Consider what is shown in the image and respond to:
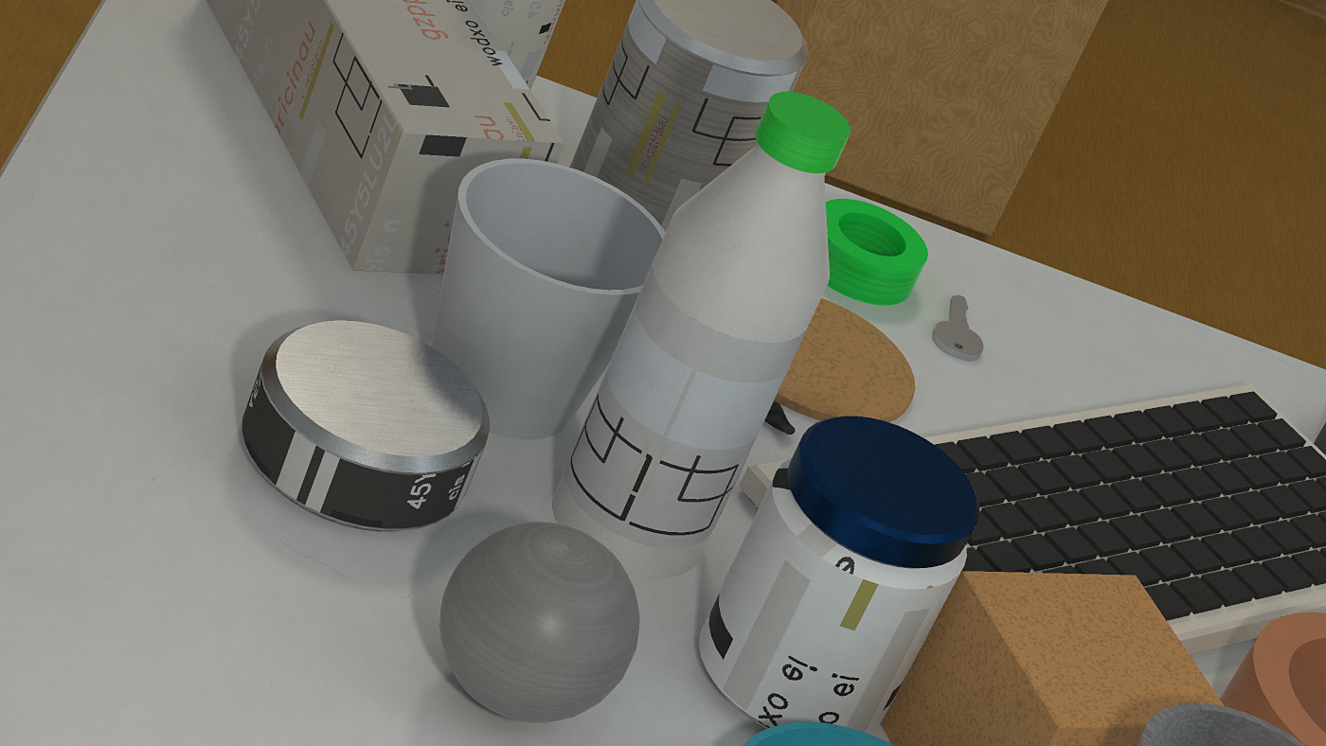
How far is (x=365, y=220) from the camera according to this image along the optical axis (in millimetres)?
1201

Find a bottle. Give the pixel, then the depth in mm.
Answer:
[707, 347], 1059 mm

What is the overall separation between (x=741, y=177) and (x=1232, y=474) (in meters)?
0.342

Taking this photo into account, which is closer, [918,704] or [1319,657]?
[918,704]

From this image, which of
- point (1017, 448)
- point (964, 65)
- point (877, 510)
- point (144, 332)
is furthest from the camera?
point (964, 65)

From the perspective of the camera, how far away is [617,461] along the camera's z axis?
109.4 cm

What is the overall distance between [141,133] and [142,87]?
3.5 centimetres

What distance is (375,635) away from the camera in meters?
1.037

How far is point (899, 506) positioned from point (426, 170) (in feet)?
0.873

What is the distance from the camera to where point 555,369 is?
3.719 feet

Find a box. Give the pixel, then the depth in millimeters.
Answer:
(1044, 665), 1026 millimeters

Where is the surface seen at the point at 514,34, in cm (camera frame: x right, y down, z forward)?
(-6.4, -14.6, 131.6)

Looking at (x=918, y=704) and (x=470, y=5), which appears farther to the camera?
(x=470, y=5)

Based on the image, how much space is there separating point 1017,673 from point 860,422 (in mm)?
105

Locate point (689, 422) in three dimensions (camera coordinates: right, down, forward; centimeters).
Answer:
(0.9, 1.8, 107.6)

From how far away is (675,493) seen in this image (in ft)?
3.589

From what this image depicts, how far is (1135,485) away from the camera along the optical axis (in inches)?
49.42

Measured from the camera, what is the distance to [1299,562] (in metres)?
1.252

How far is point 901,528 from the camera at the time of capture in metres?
1.020
